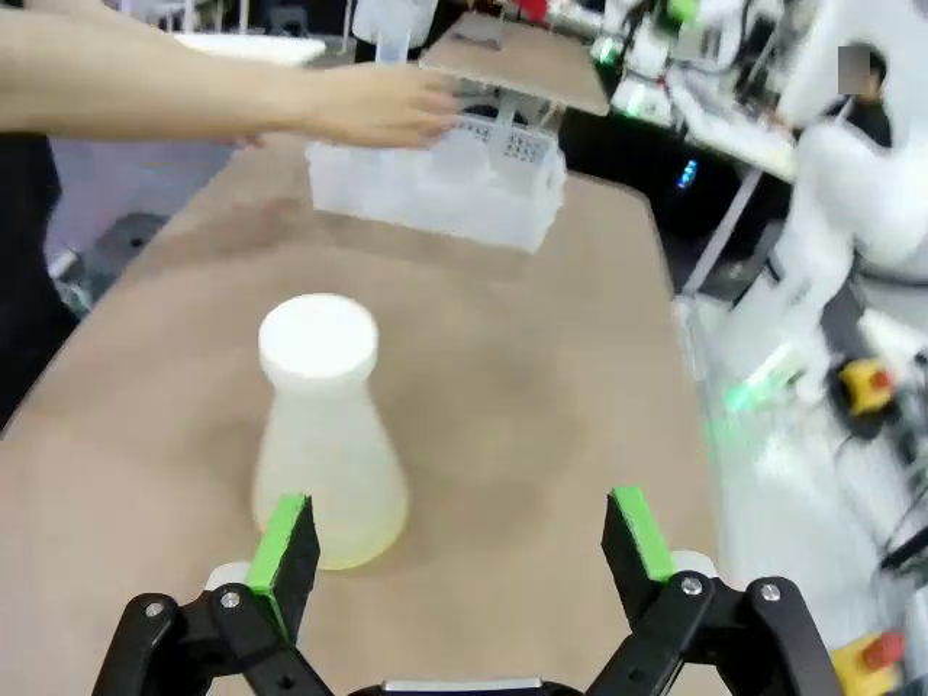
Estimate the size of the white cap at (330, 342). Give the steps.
Real size ≈ 5.1 cm
Endpoints: (258, 342), (376, 342)
Size in the image = 376 − 258 = 118 px
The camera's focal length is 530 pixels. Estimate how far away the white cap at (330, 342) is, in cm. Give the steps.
Distance from the camera = focal length × real size / size in the image = 530 × 5.1 / 118 = 22.9 cm
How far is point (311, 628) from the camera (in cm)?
28.1
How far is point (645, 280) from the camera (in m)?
0.60
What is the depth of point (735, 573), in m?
0.49
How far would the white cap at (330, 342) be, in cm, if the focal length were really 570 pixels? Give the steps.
Distance from the camera = focal length × real size / size in the image = 570 × 5.1 / 118 = 24.6 cm
